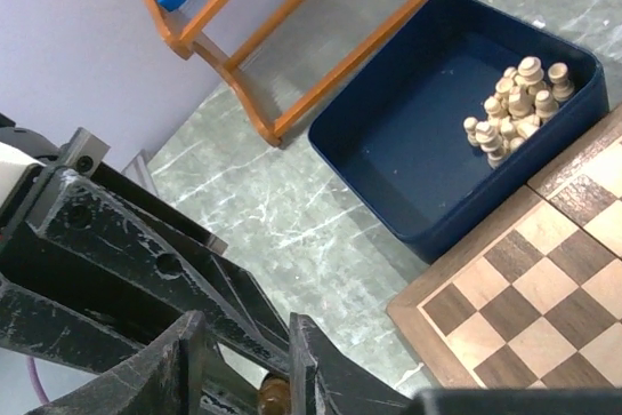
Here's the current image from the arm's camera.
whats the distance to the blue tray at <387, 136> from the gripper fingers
398 millimeters.

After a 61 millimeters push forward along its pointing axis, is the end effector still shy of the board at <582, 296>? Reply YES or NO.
YES.

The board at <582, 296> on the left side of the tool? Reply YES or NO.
NO.

